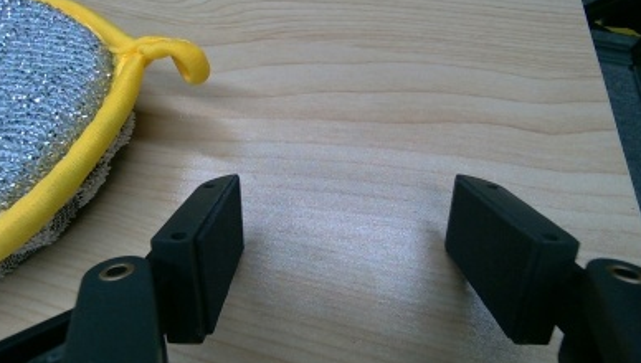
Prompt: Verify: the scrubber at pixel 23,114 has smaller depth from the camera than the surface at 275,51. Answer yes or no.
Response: yes

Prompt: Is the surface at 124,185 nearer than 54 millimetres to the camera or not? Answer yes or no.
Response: no

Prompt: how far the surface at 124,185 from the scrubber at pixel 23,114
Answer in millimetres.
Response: approx. 34 millimetres

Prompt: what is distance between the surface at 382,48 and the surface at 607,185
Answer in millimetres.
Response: approx. 94 millimetres

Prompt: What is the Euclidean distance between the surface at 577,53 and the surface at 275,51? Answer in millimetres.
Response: approx. 124 millimetres

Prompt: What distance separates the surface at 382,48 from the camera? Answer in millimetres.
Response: approx. 150 millimetres

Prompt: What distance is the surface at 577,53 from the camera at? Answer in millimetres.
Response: approx. 148 millimetres

